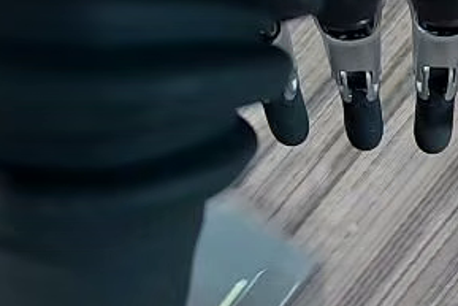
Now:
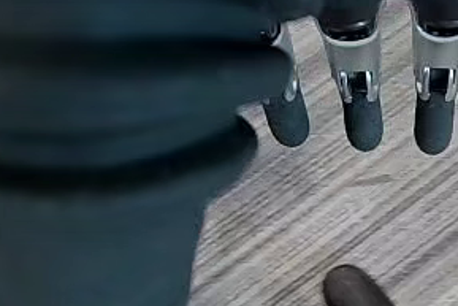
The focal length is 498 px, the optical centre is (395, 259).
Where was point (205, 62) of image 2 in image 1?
on the gripper
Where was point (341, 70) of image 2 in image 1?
on the gripper
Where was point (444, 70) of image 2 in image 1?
on the gripper
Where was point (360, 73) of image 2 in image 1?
on the gripper
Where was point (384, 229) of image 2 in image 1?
out of view
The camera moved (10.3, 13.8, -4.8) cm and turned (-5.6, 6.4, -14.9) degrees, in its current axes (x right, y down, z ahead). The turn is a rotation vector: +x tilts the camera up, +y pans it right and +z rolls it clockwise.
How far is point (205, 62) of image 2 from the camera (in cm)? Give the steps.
Same point in image 1: it moves with the camera, so can't triangulate
Depth by eye: about 4.8 cm
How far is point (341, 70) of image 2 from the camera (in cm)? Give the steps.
Same point in image 1: it moves with the camera, so can't triangulate
Depth by eye: about 14.6 cm
